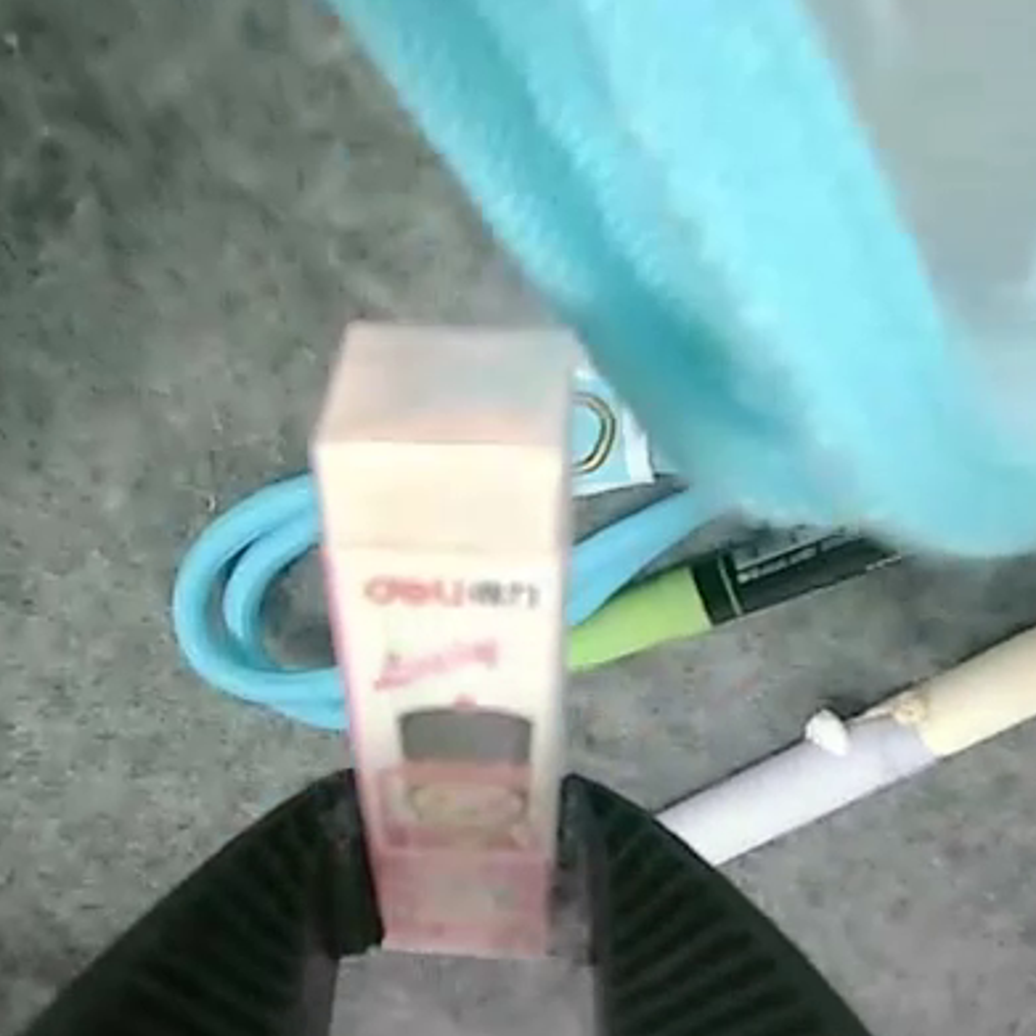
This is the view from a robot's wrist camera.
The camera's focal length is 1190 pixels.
> Tell which is farther away: the small pink box or the green marker. Use a full sentence.
Of the two, the small pink box and the green marker, the farther is the green marker.
> What's the small pink box's width (metres)? Use a full sentence.
To grasp the small pink box, the gripper must open about 0.020 m.
> what's the real distance the green marker near (692,602) to the small pink box near (446,623)
Give it in metres. Use a full sentence.
The 3D distance between the green marker and the small pink box comes to 0.087 m.
